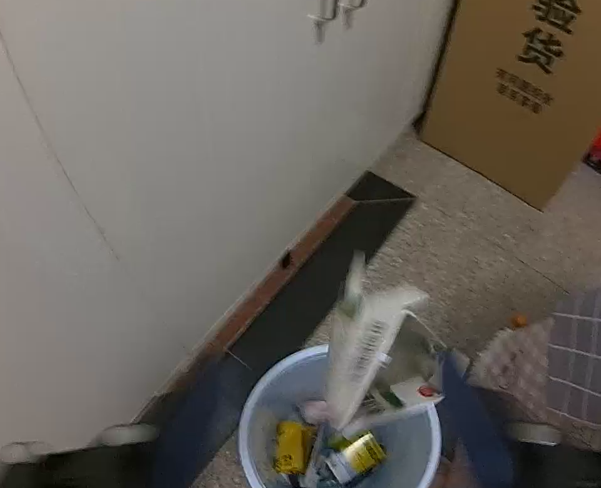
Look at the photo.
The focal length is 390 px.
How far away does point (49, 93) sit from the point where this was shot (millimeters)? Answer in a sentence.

The distance between the lens and point (49, 93) is 220 millimeters.

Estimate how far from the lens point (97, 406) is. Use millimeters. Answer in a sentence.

Seen from the camera, point (97, 406) lies at a depth of 469 millimeters.

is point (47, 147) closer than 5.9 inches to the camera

No

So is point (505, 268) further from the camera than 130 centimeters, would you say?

No

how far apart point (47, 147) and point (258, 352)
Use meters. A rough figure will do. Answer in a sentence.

Going straight from point (47, 147) to point (258, 352) covers 0.59 meters.

